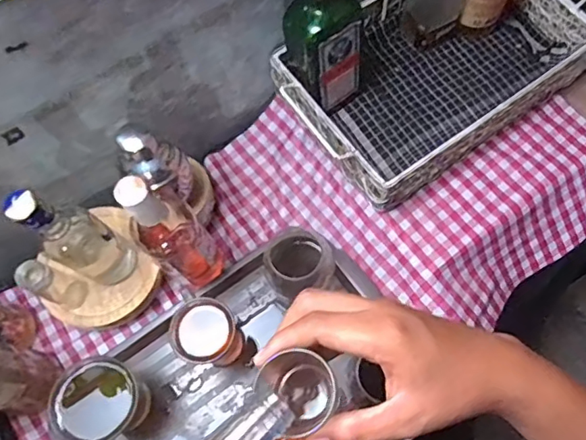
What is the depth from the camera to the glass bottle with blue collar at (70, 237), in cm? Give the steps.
Edge pixels: (5, 201), (135, 269)
Physical span across the view ≈ 16.2 cm
Apparent span = √((135 - 5)² + (269 - 201)²) = 147 px
Focal length ≈ 530 px
Depth = focal length × physical span / apparent span = 530 × 16.2 / 147 = 58.4 cm
